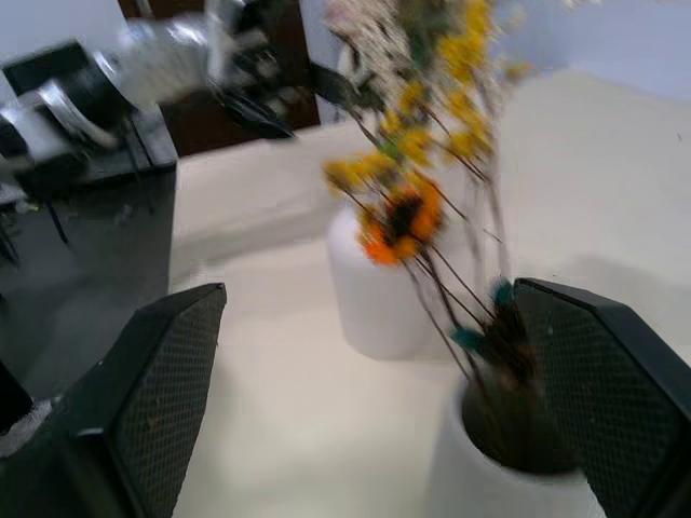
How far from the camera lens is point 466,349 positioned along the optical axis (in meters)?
0.161

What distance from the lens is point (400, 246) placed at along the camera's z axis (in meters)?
0.155

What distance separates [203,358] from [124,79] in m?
0.357

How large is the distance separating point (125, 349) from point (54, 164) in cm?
37.5

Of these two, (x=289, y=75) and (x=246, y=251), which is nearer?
(x=289, y=75)

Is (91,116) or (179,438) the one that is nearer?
(179,438)

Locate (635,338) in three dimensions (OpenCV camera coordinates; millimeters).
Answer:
(48, 13, 68)

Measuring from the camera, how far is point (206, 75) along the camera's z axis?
36.8 cm

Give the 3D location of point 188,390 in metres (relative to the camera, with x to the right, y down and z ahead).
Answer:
(-0.028, 0.024, 0.077)

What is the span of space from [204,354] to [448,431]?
0.112 m

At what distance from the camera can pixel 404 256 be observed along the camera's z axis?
155mm

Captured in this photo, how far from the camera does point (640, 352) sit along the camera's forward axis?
6.5 cm

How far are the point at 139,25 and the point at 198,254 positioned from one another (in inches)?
9.44

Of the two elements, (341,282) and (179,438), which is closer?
(179,438)

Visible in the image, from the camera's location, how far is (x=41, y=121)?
353mm

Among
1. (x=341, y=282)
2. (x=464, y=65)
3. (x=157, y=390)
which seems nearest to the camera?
(x=157, y=390)

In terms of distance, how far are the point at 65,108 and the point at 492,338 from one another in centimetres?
38.1

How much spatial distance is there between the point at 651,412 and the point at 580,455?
0.069 feet

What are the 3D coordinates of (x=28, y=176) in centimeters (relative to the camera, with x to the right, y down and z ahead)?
(-26.4, -6.9, 35.7)

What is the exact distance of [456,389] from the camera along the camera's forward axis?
16.9 centimetres

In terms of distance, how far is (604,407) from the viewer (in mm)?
70

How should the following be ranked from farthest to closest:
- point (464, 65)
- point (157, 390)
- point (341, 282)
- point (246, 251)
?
point (246, 251) → point (341, 282) → point (464, 65) → point (157, 390)

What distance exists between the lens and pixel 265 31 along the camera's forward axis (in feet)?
1.120
